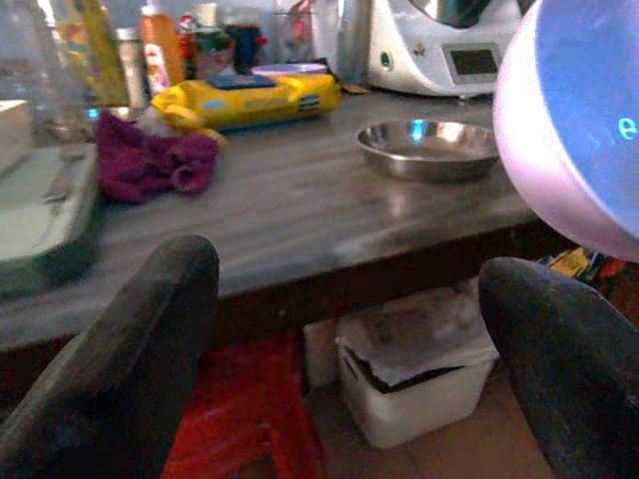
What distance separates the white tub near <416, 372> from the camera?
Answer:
31.0 inches
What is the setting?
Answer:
A kitchen with a grey countertop
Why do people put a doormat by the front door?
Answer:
It lets people wipe dirt off their shoes before coming inside.
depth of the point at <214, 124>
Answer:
21.1 inches
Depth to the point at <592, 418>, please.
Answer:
2.5 inches
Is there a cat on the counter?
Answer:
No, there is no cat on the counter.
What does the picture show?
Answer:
A cluttered kitchen counter with a shallow metal dish, a purple cloth, a yellow packet and some bottles, with a white bin and a red plastic item below it.
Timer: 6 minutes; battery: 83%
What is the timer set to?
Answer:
6 minutes
